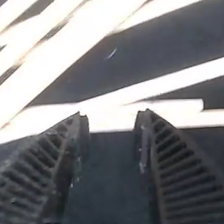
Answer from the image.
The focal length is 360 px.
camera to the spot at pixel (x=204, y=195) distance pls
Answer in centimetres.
9.3
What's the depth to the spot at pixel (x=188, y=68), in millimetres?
135
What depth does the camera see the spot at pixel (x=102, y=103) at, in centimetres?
14.3
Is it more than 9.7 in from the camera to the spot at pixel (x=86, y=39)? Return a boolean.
false
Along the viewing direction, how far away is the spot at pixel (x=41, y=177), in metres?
0.103
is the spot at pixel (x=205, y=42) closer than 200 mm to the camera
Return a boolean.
true
